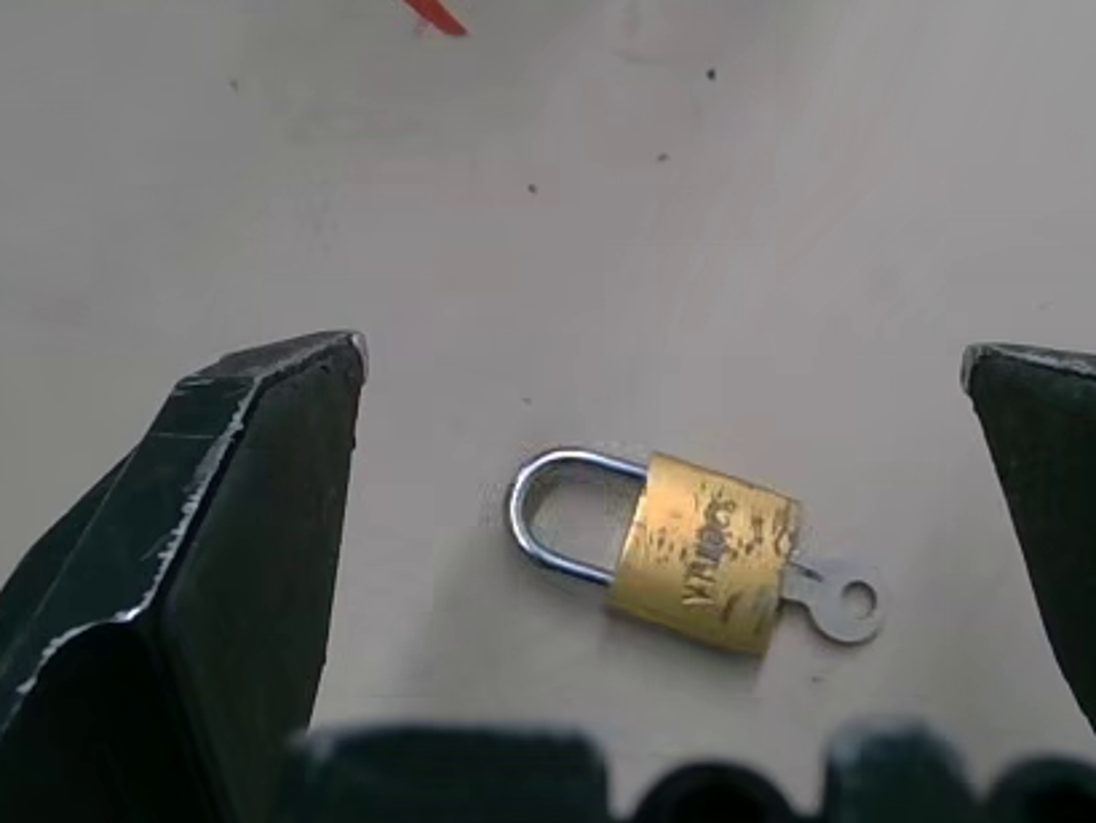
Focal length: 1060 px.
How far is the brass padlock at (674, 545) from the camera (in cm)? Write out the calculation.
Actual span ≈ 5.5 cm
Endpoints: (512, 491), (877, 613)
Span in the image = √((877 - 512)² + (613 - 491)²) = 385 px
Distance = focal length · actual span / span in the image = 1060 · 5.5 / 385 = 15.1 cm
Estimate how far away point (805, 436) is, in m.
0.160
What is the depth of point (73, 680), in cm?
5.7
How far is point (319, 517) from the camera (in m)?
0.087
